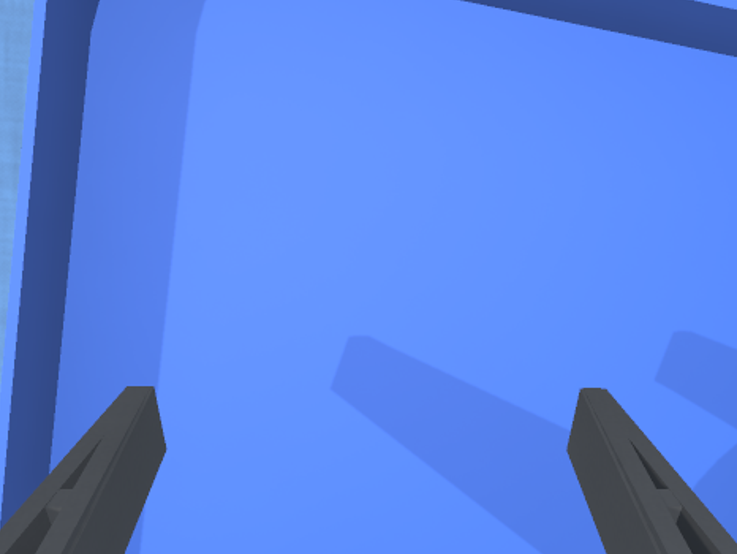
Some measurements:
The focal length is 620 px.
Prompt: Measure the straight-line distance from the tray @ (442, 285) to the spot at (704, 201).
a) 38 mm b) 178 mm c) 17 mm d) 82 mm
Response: d

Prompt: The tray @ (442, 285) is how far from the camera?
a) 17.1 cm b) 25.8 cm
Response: a

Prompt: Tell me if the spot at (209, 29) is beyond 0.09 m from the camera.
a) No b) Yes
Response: b

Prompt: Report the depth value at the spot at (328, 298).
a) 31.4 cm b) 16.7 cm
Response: b

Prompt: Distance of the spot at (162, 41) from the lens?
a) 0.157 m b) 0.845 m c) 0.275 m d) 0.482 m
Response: a

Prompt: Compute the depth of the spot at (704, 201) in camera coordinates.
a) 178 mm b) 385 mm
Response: a

